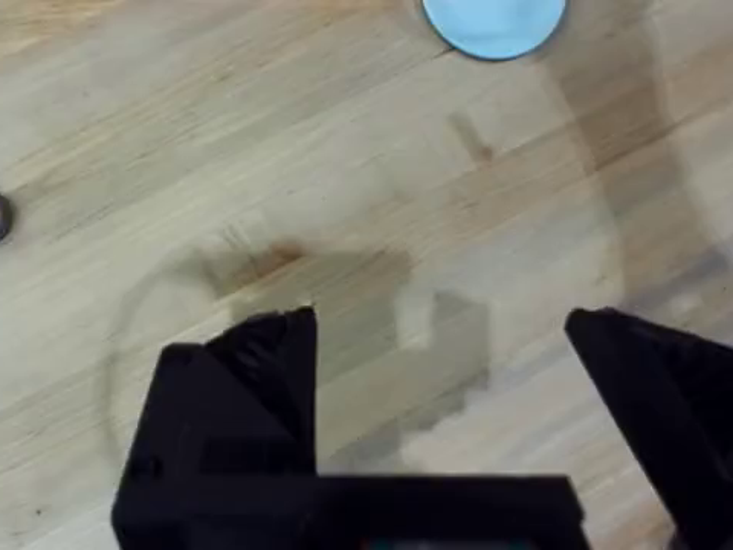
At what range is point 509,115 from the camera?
1.459 ft

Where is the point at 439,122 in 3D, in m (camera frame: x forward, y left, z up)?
(0.435, -0.055, 0.117)

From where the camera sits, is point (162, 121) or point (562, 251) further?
point (562, 251)

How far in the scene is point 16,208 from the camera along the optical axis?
1.256ft

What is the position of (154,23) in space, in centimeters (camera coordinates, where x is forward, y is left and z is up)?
(40.6, 15.9, 18.8)

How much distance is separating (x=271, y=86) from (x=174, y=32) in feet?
0.269

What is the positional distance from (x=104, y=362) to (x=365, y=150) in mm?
249

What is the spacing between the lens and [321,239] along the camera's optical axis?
41.6 centimetres

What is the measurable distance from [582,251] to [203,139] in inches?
11.87

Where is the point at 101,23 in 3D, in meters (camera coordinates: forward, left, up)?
(0.400, 0.197, 0.187)

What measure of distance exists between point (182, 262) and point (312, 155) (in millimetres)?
126

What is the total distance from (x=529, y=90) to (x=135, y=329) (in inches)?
13.80

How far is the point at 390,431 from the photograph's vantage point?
41.5 centimetres

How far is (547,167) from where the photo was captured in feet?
1.466

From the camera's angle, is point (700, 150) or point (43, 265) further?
point (700, 150)

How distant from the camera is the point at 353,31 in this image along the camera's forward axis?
16.91 inches

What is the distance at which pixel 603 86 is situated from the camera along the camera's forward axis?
458mm

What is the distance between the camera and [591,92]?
1.497ft

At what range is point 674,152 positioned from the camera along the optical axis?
0.464m

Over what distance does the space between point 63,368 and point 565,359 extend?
373 millimetres
